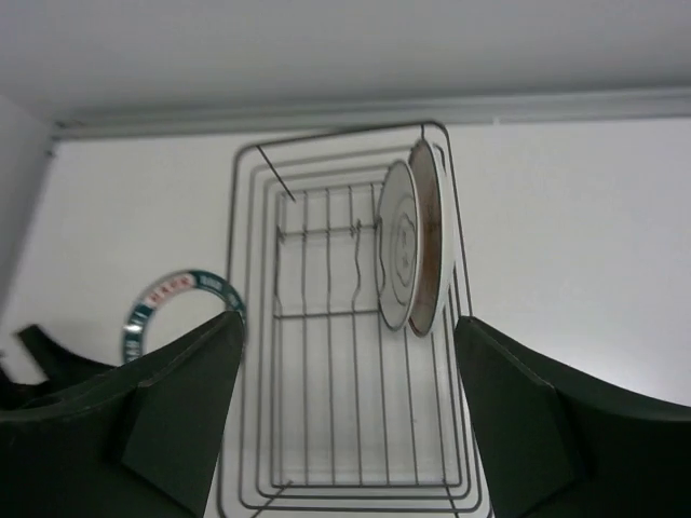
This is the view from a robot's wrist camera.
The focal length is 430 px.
The spot at (x=632, y=302) sits deeper in the scene than the spot at (x=416, y=210), by 89 mm.
The spot at (x=255, y=226) sits deeper in the scene than the spot at (x=78, y=397), by 516 mm.
The spot at (x=85, y=210) sits deeper in the scene than the spot at (x=367, y=15), by 145 mm.
The spot at (x=312, y=176) appears at a camera distance of 599 mm.
The straight-line distance between the spot at (x=416, y=210) and the spot at (x=312, y=176) is 250 mm.
